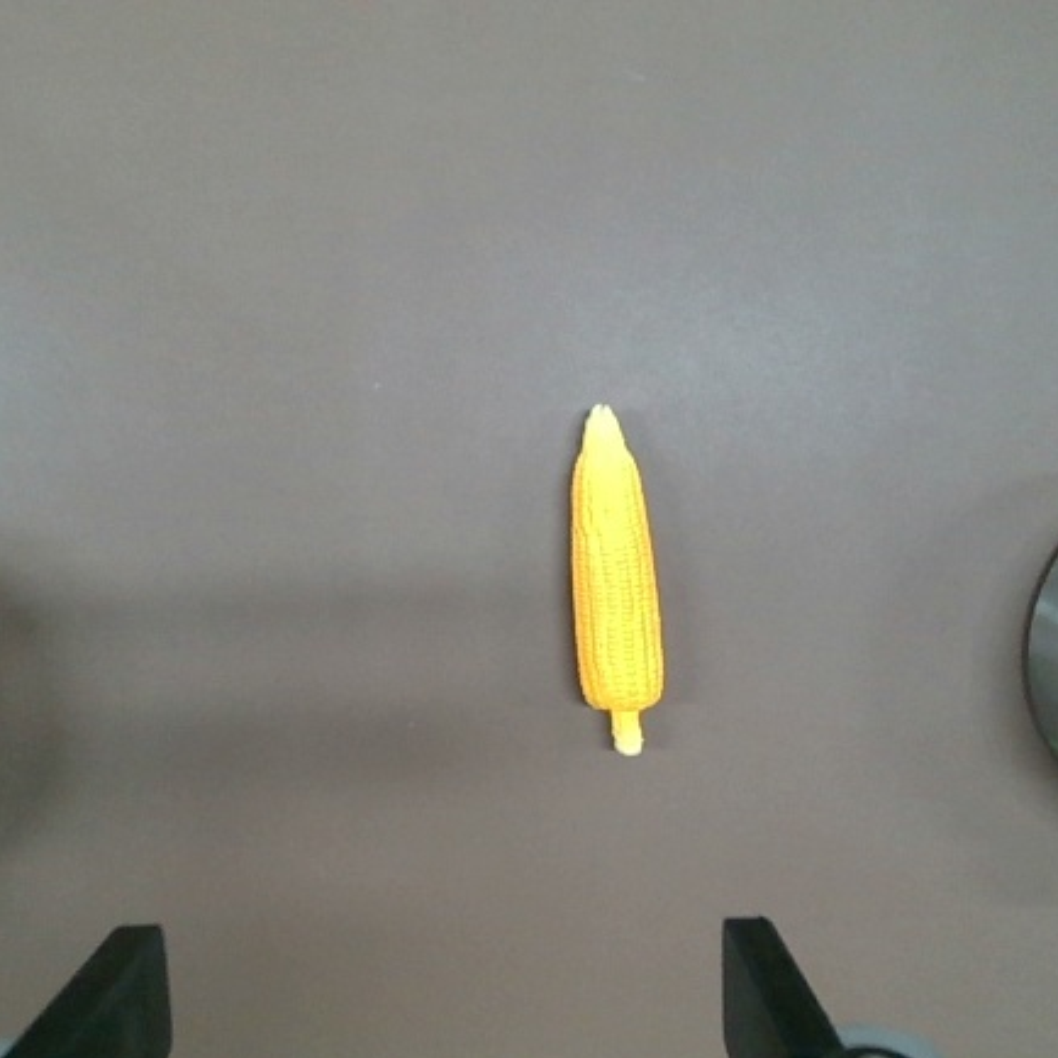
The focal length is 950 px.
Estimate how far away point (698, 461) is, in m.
0.57
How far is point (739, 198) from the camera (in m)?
0.55
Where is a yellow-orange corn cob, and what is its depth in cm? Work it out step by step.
Pixel: (610, 535)
Edge pixels: (600, 405), (627, 753)
Size in pixels = sqrt((627 - 600)**2 + (753 - 405)**2) = 349 px
Real size ~ 21.1 cm
Depth = focal length * real size / size in pixels = 950 * 21.1 / 349 = 57.4 cm
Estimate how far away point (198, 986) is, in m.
0.63
